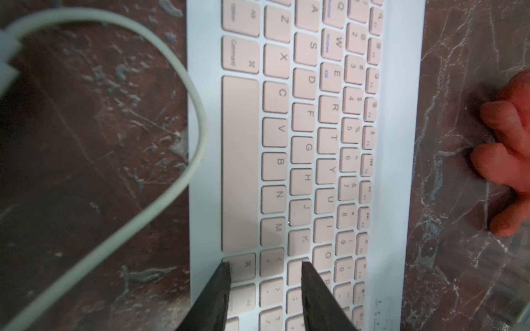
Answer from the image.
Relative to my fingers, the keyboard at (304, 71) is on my right.
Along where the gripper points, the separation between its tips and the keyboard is 0.05 m.
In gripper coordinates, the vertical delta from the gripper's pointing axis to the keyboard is 0.08 m up.
